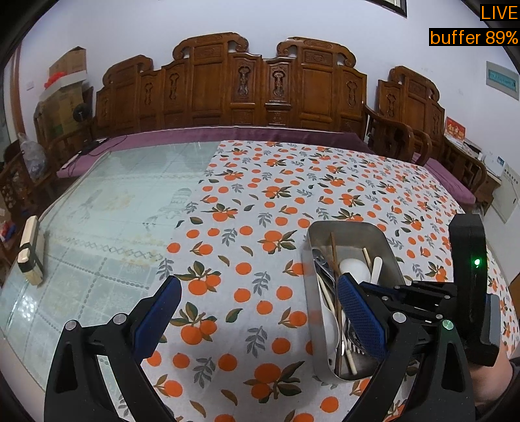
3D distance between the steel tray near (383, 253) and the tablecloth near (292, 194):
22 centimeters
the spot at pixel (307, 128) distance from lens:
116 centimeters
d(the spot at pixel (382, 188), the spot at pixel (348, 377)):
46 centimeters
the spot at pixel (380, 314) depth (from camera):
7 centimeters
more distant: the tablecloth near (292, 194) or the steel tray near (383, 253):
The tablecloth
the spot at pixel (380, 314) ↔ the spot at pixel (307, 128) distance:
129 centimeters
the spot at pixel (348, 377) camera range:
15 centimeters
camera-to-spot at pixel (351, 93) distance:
102 centimeters
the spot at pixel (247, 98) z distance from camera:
110 centimeters
